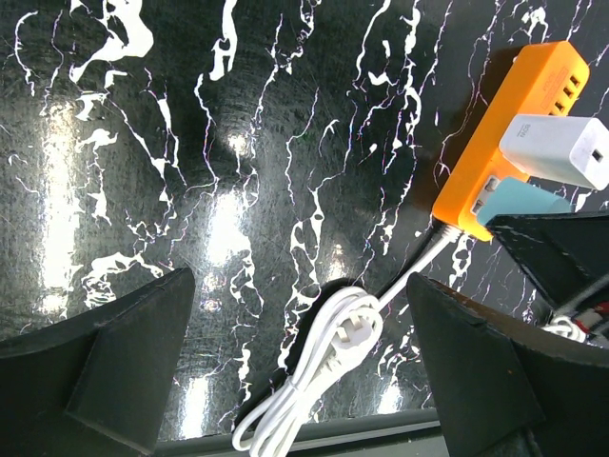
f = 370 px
With a gradient filter shading the lower part of the frame, which of the orange power strip or the white block adapter receives heavier shading? the white block adapter
Could a small rightward step, from the camera's view, help line the gripper up with the orange power strip? yes
Which gripper side, left or right, should face the orange power strip for a sideways push, as the camera sees it? right
If the image were mistakenly rotated a full 360 degrees, which side of centre would the white block adapter land on, right or left? right
